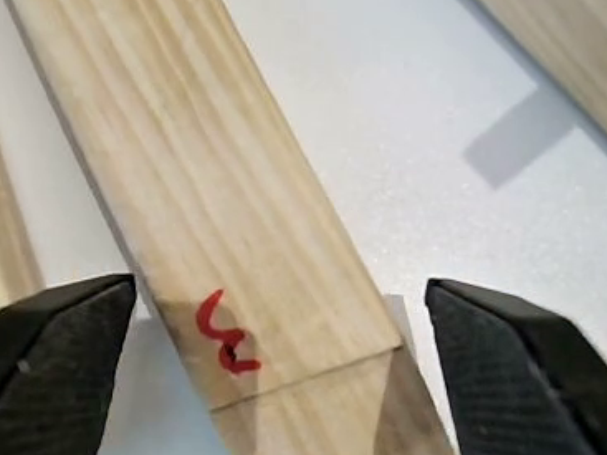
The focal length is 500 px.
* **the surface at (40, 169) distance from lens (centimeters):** 11
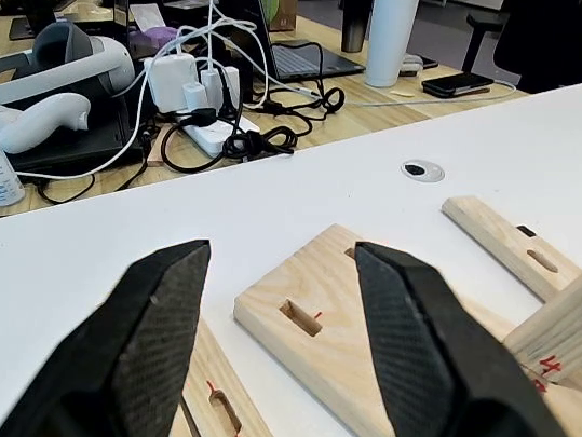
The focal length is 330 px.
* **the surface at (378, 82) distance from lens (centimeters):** 77
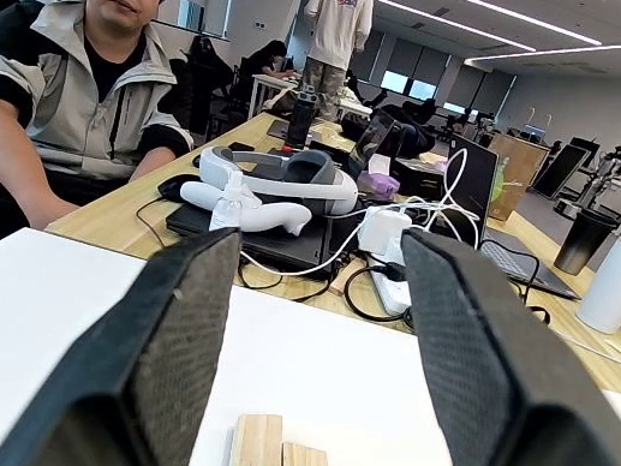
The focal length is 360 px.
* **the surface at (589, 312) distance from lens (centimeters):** 70
